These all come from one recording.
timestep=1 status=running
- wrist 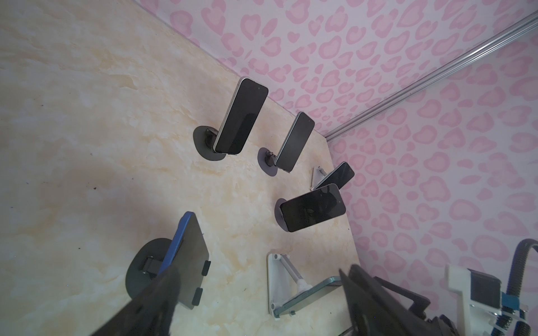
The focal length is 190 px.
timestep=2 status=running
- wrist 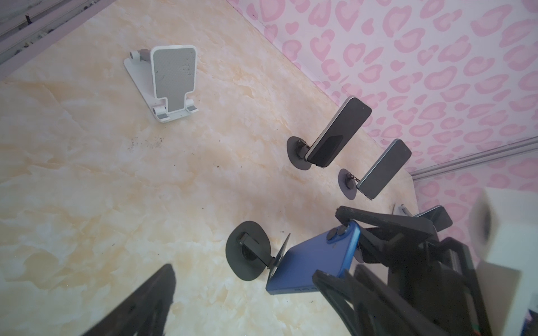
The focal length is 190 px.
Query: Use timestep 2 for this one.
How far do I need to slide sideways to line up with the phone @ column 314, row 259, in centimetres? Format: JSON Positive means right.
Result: {"right_cm": 5.8}
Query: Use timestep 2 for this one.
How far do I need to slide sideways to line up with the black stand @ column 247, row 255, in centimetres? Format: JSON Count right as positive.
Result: {"right_cm": -2.1}
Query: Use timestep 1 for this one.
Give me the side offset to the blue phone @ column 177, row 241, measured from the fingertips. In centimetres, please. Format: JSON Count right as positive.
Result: {"right_cm": -7.8}
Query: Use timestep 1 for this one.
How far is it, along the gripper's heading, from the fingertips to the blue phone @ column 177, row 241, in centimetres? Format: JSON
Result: {"result_cm": 7.0}
